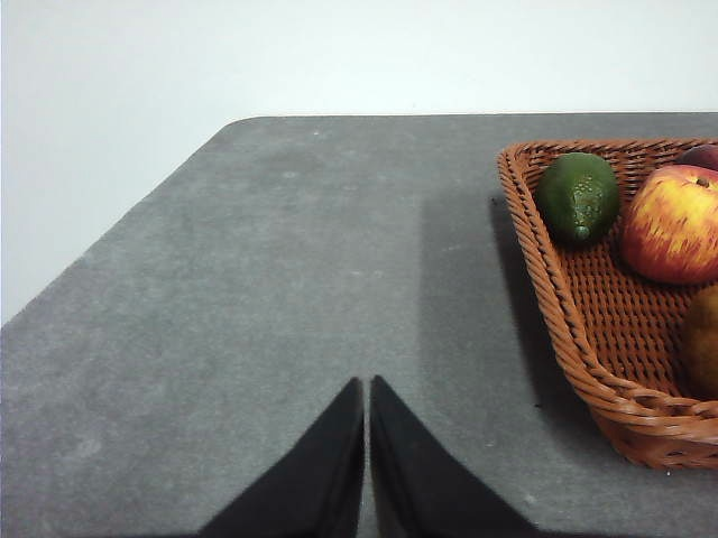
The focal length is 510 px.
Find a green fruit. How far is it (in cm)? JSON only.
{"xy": [578, 197], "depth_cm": 34.8}
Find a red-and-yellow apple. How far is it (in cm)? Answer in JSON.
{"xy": [673, 222], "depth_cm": 29.7}
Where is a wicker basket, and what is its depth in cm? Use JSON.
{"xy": [560, 304], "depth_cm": 24.3}
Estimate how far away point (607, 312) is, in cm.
31.1
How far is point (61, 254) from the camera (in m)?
0.852
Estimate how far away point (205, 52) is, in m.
0.677
